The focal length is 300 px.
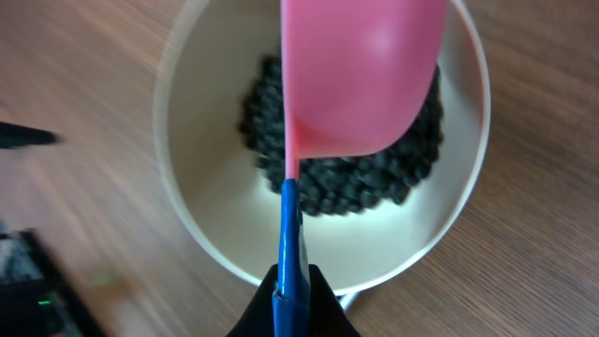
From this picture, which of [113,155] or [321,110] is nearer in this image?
[321,110]

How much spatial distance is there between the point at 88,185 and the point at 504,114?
1.553 feet

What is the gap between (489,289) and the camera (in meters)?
0.199

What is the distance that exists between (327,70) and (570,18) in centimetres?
18.3

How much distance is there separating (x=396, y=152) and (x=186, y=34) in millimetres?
133

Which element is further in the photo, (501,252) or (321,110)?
(501,252)

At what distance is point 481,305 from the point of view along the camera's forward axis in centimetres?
20.1

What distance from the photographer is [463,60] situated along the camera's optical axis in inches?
4.57

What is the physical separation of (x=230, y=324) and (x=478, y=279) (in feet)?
0.763

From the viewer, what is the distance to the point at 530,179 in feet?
0.604

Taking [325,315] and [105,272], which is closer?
[325,315]

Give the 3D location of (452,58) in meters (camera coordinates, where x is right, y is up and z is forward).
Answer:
(0.066, 0.046, 0.127)

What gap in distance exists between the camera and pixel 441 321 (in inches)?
8.43

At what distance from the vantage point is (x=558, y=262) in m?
0.181

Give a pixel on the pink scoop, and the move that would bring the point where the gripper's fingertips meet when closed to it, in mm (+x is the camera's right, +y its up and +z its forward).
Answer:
(360,76), offset (17, 59, -15)

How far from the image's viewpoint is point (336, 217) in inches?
7.87

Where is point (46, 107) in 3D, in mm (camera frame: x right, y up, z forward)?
(-372, 90, 446)

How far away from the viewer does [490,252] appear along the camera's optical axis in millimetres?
197
